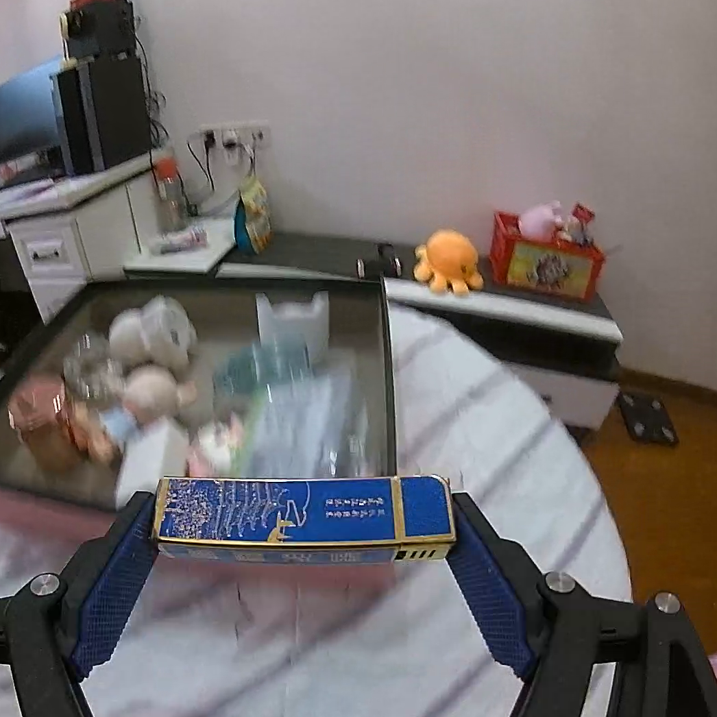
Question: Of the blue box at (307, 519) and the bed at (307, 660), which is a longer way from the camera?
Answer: the bed

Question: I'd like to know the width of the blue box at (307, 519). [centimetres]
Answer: 2.2 cm

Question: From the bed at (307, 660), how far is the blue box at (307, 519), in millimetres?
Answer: 123 mm

